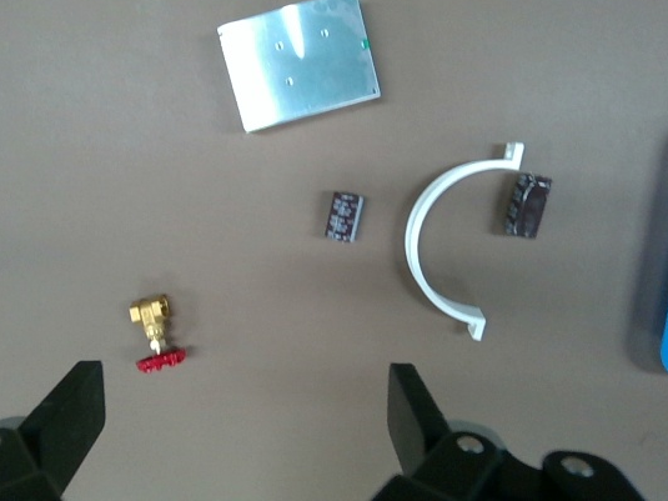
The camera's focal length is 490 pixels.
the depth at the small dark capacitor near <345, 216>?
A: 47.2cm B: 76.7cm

A

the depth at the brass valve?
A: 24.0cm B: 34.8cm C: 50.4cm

C

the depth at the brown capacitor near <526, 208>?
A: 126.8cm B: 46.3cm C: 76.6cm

B

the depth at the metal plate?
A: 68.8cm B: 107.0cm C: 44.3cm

C

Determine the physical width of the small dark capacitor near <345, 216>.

2.9cm

